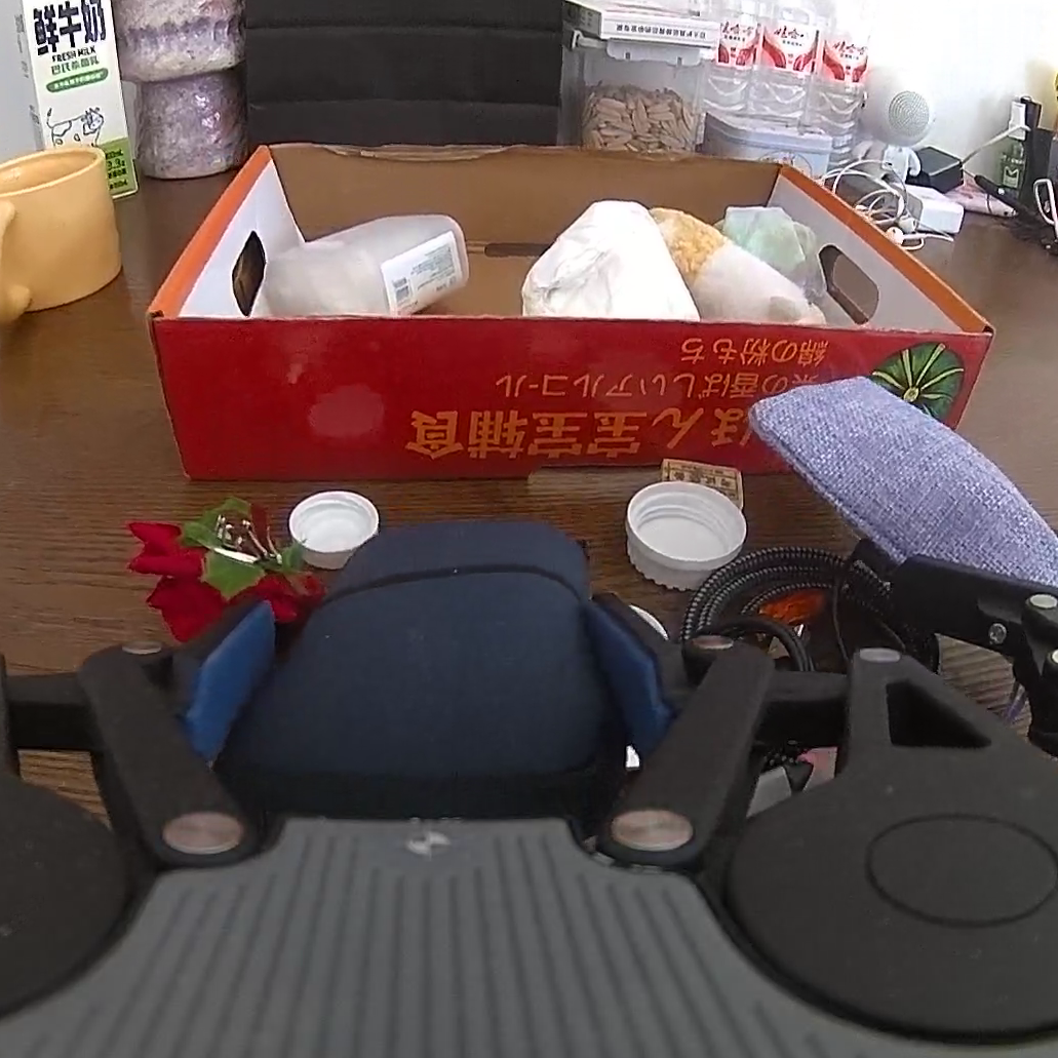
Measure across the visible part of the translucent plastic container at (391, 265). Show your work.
Actual size ≈ 10.0 cm
Opposite edges: (266, 269), (467, 263)
Apparent size = √((467 - 266)² + (269 - 263)²) = 201 px
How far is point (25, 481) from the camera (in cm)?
28.7
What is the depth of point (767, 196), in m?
0.447
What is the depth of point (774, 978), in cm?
4.1
